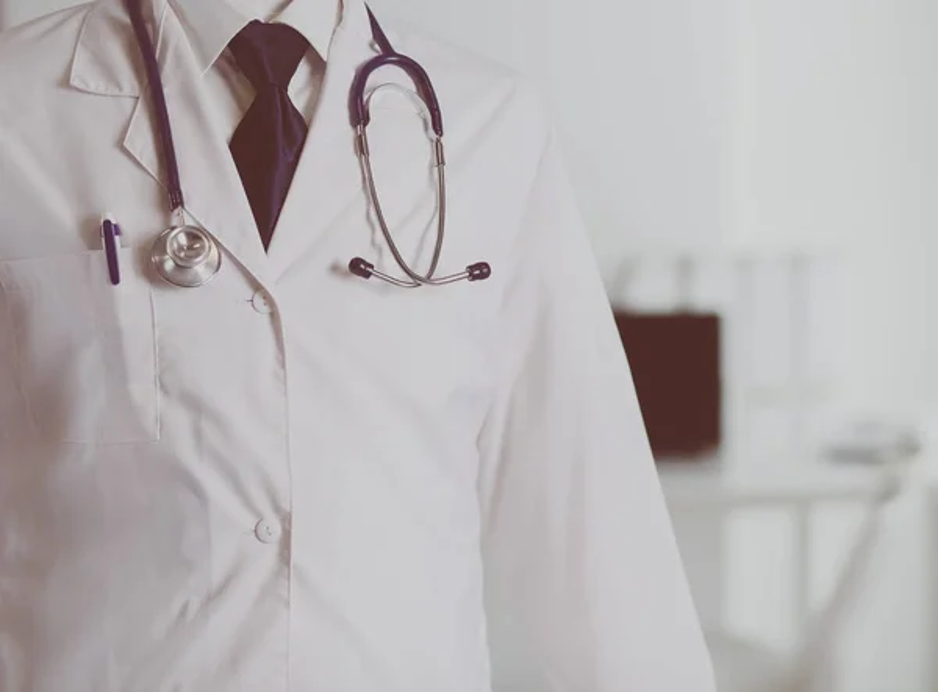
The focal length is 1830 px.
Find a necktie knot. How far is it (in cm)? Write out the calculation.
Position in the image: (268, 53)
Endpoints: (229, 47), (305, 53)
Apparent size = √((305 - 229)² + (53 - 47)²) = 76 px
Physical size ≈ 5.3 cm
Distance from the camera = focal length · physical size / apparent size = 1830 · 5.3 / 76 = 127.6 cm
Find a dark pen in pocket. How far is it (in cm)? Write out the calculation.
Position in the image: (111, 247)
Endpoints: (108, 214), (116, 285)
Apparent size = √((116 - 108)² + (285 - 214)²) = 71 px
Physical size ≈ 4.6 cm
Distance from the camera = focal length · physical size / apparent size = 1830 · 4.6 / 71 = 118.6 cm
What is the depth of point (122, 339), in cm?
119.3
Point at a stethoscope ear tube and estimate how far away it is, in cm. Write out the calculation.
Position in the image: (465, 275)
Endpoints: (349, 271), (490, 275)
Apparent size = √((490 - 349)² + (275 - 271)²) = 141 px
Physical size ≈ 9.4 cm
Distance from the camera = focal length · physical size / apparent size = 1830 · 9.4 / 141 = 122.0 cm
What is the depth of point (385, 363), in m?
1.244
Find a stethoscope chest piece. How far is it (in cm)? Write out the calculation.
Position in the image: (186, 256)
Endpoints: (152, 250), (221, 264)
Apparent size = √((221 - 152)² + (264 - 250)²) = 70 px
Physical size ≈ 4.6 cm
Distance from the camera = focal length · physical size / apparent size = 1830 · 4.6 / 70 = 120.3 cm
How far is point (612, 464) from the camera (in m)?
1.329
